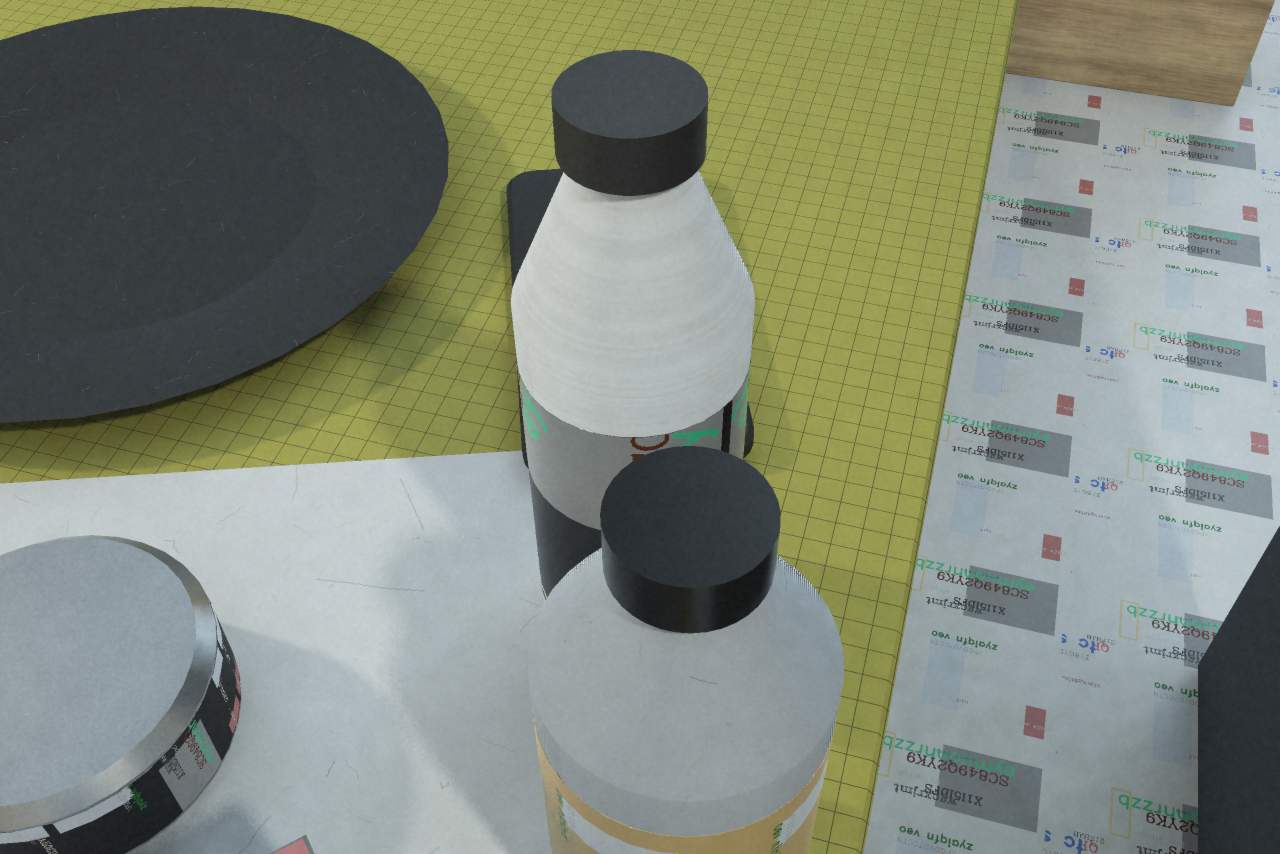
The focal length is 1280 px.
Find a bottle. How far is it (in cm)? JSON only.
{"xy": [684, 672], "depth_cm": 21.8}
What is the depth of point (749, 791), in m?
0.226
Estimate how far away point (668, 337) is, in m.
0.262
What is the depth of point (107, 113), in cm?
53.4
